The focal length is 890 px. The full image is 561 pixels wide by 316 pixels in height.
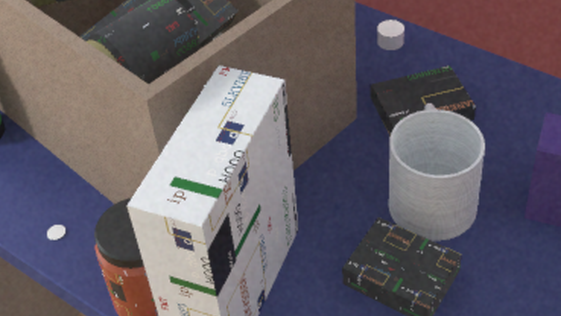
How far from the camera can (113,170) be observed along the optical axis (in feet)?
2.918

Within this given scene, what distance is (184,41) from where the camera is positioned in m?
0.879

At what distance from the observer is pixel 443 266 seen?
0.832 m

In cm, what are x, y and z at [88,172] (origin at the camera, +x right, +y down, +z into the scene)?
(-20.2, 1.5, 94.9)

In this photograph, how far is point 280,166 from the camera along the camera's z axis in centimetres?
80.1

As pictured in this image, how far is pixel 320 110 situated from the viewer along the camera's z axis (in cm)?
94.0

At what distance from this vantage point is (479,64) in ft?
3.458

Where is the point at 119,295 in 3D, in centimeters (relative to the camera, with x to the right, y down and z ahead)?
(-14.3, 12.1, 80.7)

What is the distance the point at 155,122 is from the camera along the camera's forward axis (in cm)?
75.1

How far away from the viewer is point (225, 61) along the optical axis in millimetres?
780

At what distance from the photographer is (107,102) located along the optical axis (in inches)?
31.29
